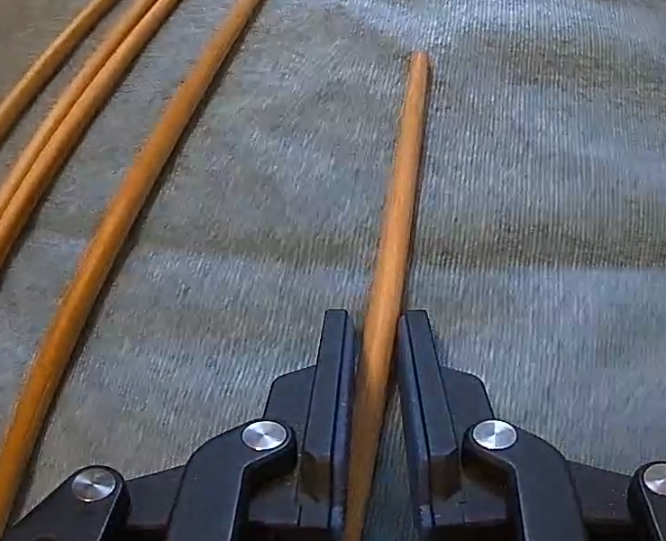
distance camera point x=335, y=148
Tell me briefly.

The estimated depth of point x=335, y=148 from the camera is 5.8 in.

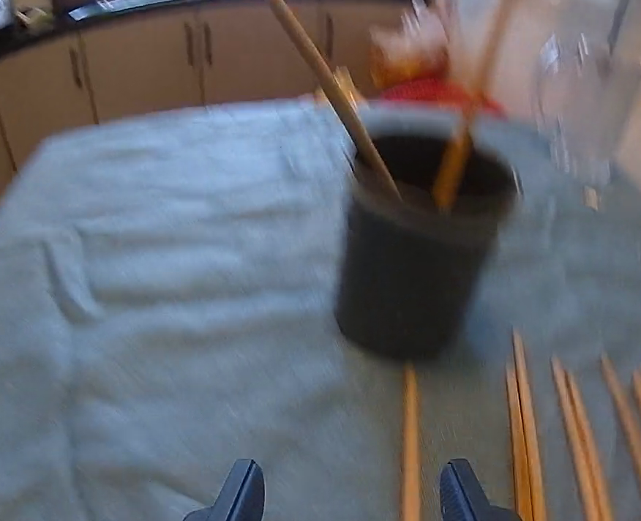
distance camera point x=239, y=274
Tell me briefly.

The estimated depth of point x=239, y=274 from the camera is 11.2 in.

